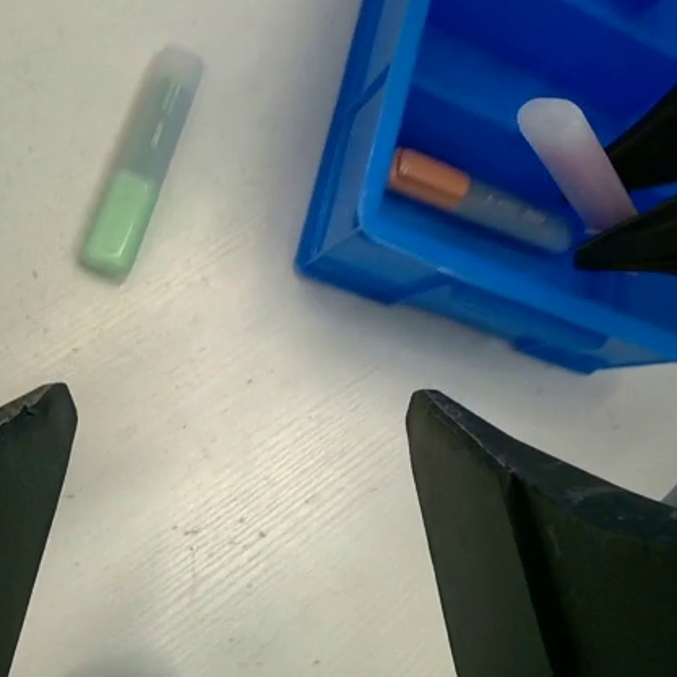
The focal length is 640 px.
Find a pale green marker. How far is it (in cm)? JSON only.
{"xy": [172, 77], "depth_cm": 31.7}
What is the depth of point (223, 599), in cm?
28.9
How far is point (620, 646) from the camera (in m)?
0.06
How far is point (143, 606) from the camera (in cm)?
27.8
